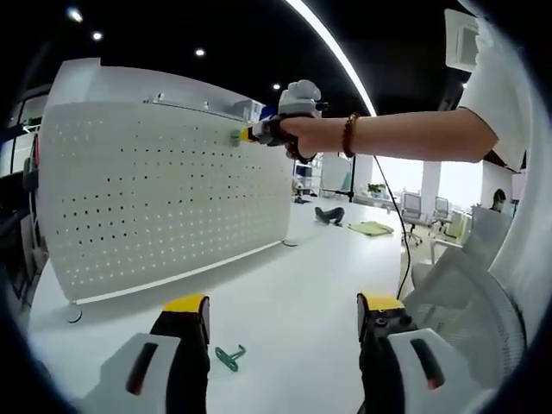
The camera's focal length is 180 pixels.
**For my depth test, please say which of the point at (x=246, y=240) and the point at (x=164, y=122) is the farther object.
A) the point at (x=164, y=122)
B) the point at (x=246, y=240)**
B

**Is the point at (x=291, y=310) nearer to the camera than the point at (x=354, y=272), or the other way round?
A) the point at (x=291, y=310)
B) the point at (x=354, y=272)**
A

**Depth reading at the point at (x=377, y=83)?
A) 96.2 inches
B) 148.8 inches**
A

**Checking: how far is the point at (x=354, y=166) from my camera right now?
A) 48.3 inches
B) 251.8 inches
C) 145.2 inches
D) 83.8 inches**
D

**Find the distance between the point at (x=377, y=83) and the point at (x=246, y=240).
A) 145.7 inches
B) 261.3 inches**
A

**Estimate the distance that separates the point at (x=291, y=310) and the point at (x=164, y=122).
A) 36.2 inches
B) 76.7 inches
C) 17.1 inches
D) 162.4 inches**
C

